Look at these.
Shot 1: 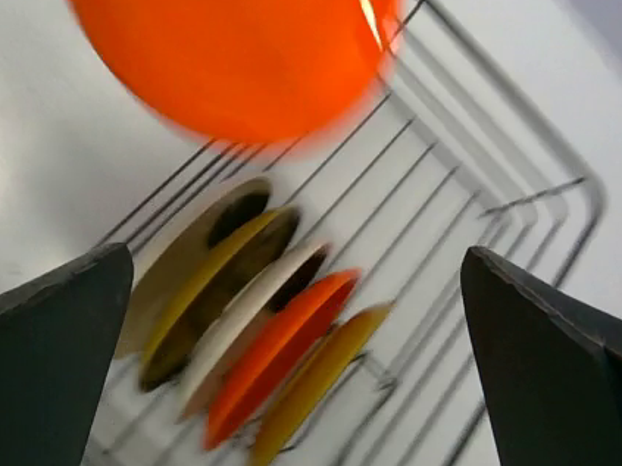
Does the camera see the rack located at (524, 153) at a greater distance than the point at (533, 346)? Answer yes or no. yes
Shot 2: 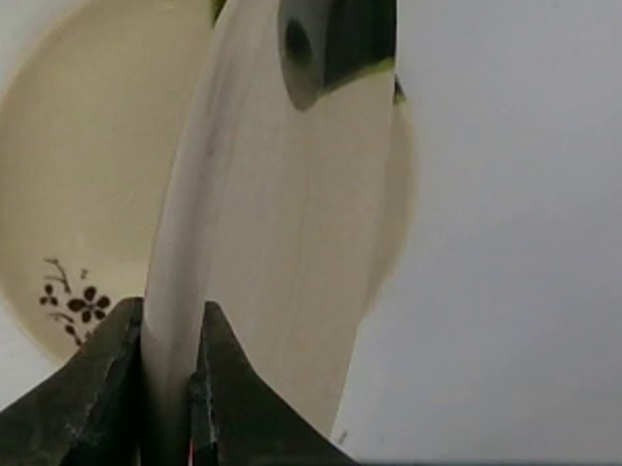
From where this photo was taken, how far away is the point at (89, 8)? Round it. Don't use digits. twenty-five centimetres
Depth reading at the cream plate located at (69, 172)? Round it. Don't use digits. twenty-six centimetres
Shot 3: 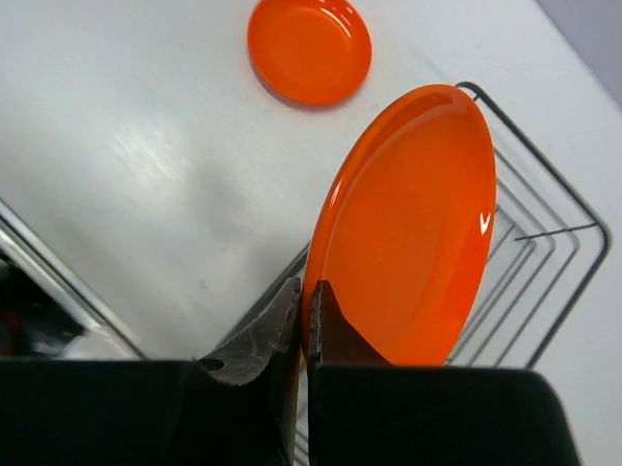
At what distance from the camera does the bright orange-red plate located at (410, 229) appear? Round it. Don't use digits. twenty centimetres
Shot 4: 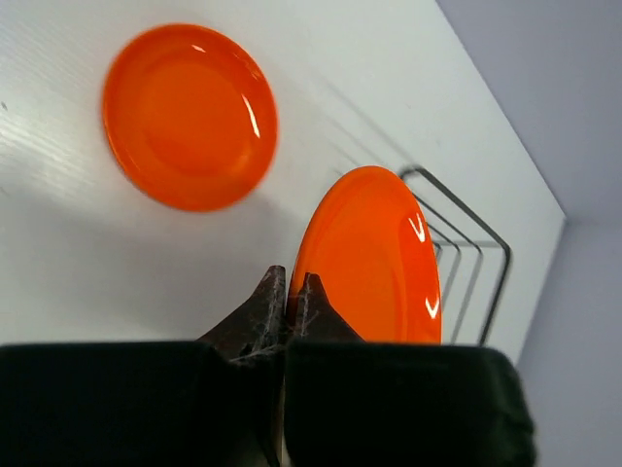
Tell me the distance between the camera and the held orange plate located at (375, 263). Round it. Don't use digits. twenty centimetres
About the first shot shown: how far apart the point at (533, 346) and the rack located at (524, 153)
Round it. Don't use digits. fifty-two centimetres
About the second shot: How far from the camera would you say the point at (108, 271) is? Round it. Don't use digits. twenty-seven centimetres
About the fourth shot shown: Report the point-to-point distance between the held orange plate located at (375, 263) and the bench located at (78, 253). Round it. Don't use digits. twenty-three centimetres
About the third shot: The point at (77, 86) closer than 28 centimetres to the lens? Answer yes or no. no
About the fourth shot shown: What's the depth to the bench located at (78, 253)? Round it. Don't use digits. twenty-nine centimetres
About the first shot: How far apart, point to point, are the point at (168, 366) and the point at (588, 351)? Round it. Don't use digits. twenty-eight centimetres
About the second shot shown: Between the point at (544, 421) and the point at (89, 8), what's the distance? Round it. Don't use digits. twenty-six centimetres
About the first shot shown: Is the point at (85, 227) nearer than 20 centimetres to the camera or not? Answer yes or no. no
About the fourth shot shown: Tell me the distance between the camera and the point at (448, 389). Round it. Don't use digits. three centimetres
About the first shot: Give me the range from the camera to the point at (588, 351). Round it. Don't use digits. eight centimetres
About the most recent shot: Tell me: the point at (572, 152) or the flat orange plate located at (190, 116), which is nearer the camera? the flat orange plate located at (190, 116)
